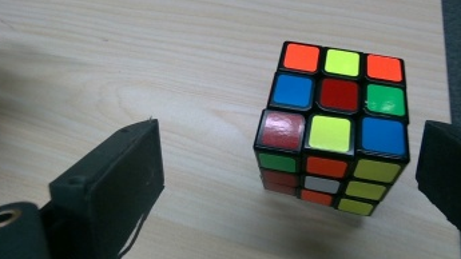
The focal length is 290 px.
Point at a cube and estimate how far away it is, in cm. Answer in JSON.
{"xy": [333, 128], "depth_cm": 11.0}
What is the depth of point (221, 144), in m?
0.174
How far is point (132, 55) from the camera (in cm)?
21.6
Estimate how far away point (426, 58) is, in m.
0.206
